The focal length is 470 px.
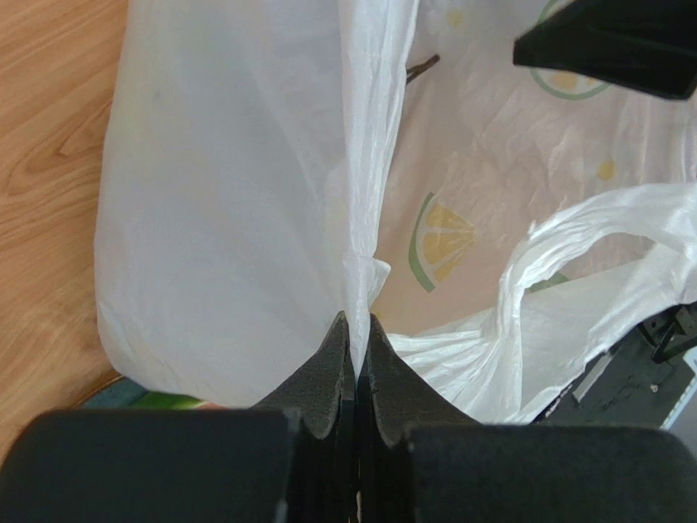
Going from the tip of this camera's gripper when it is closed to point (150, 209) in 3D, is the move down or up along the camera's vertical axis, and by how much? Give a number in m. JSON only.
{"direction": "up", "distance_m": 0.053}

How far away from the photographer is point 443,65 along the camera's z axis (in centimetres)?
33.7

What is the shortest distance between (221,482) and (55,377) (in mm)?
332

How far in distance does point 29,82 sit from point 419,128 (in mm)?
257

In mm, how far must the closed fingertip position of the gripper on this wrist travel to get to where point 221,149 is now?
195

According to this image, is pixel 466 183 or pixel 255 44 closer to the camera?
pixel 255 44

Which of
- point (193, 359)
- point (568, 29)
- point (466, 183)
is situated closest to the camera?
point (568, 29)

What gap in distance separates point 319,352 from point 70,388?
270 mm

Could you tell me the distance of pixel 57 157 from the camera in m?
0.305

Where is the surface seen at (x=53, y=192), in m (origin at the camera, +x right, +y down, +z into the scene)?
(-0.188, -0.044, 0.304)

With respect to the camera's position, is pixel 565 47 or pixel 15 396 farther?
pixel 15 396

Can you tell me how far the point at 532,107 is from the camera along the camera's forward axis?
304 mm

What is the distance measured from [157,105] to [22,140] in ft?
0.282

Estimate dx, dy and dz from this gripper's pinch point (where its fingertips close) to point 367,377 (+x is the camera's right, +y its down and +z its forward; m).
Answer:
(0.001, 0.002, -0.056)

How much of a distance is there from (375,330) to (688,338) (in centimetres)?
49.5

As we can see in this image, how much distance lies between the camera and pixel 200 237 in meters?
0.301

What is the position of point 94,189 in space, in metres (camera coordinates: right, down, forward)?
(-0.166, -0.047, 0.311)

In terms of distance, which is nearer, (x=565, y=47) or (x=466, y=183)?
(x=565, y=47)

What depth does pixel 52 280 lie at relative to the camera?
30.3 centimetres

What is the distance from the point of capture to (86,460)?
3.1 centimetres

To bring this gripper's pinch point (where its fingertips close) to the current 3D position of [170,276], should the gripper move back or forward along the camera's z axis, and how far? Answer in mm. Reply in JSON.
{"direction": "forward", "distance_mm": 150}

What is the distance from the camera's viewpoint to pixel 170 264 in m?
0.300

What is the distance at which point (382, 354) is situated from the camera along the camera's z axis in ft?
0.347

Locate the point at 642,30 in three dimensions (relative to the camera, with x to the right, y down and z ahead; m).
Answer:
(0.122, -0.096, 0.192)

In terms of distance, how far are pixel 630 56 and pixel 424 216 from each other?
0.162 metres

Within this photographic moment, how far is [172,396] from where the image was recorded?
11.78 inches

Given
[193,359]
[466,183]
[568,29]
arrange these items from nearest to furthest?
[568,29] → [193,359] → [466,183]
